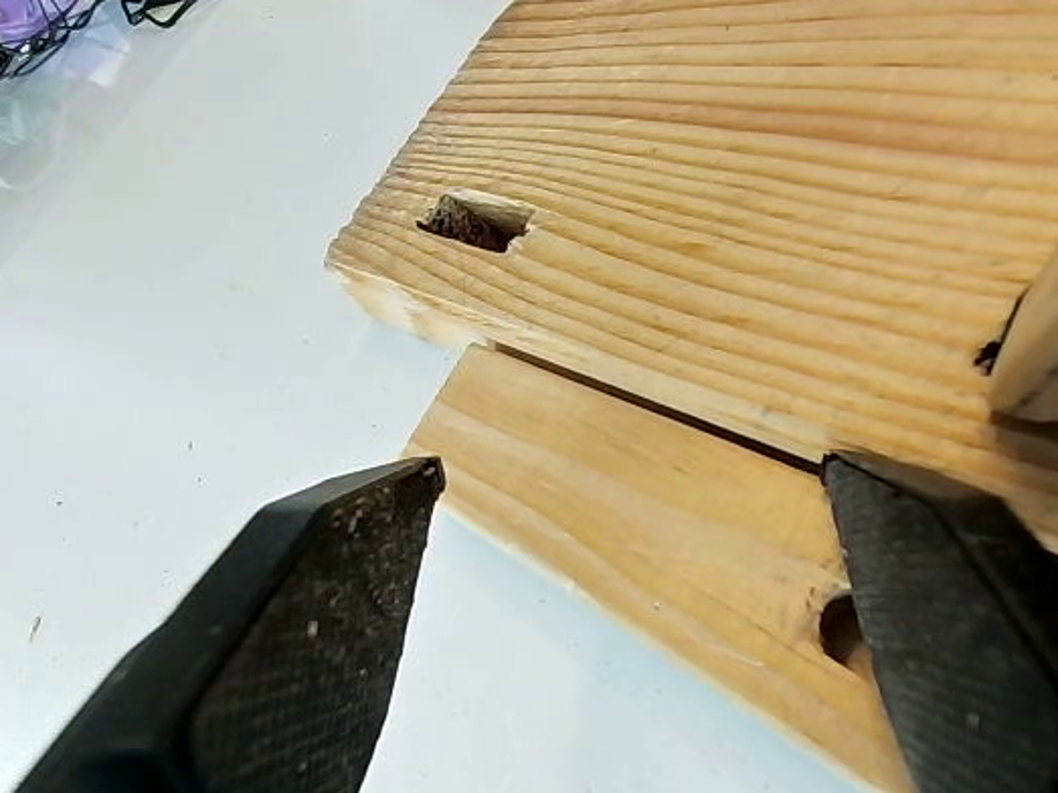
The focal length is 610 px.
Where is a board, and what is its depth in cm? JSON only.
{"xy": [692, 535], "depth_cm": 10.6}
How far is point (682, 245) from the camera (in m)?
0.125
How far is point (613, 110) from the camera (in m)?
0.155
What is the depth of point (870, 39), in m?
0.127
